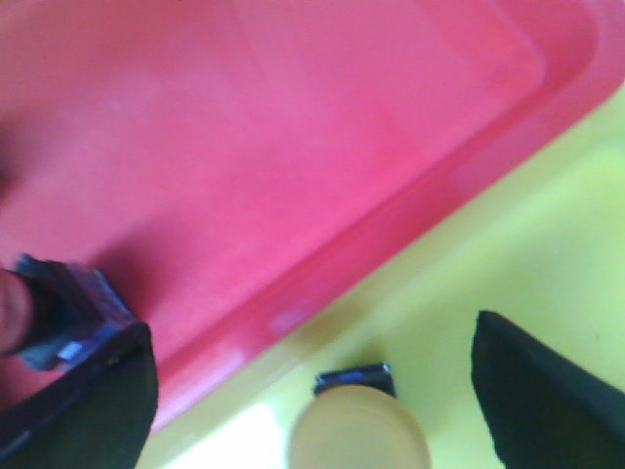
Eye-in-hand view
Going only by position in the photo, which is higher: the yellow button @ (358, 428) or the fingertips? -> the fingertips
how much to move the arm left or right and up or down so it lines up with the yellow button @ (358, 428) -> 1.0 cm to the right, 2.5 cm down
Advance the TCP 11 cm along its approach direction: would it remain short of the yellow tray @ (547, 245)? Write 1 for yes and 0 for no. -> 0
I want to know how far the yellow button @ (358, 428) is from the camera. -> 12.9 cm
